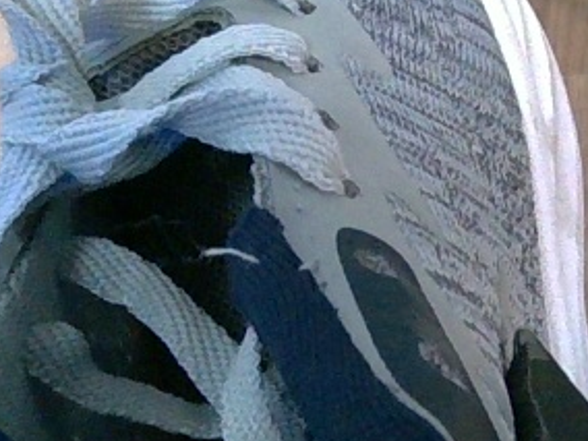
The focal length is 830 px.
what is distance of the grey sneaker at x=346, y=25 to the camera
about 113 mm

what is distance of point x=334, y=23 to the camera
about 111 mm

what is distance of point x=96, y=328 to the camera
about 94 mm

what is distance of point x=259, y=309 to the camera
about 69 mm

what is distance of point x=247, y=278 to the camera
about 70 mm

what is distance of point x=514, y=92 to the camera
about 128 mm

